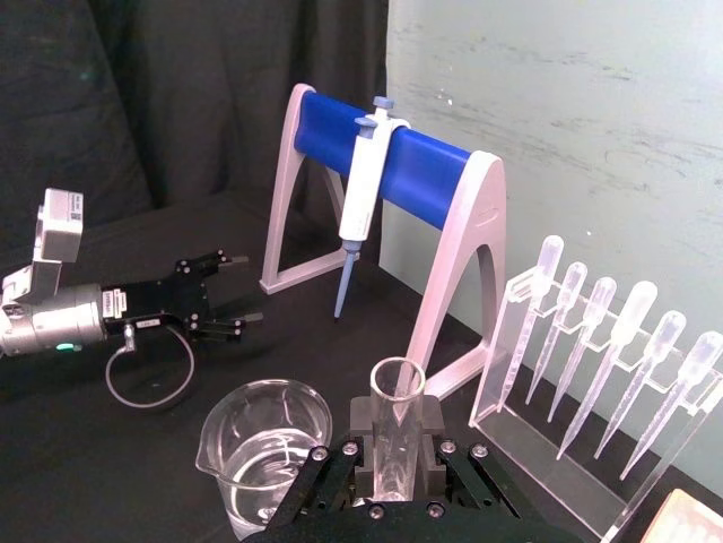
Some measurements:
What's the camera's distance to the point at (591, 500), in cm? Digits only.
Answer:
39.9
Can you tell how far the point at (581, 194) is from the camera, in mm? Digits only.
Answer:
703
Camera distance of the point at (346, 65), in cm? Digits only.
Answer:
83.8
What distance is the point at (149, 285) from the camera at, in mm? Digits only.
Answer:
452
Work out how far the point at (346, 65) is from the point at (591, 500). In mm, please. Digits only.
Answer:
779
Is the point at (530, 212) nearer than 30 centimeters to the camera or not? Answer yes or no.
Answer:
No
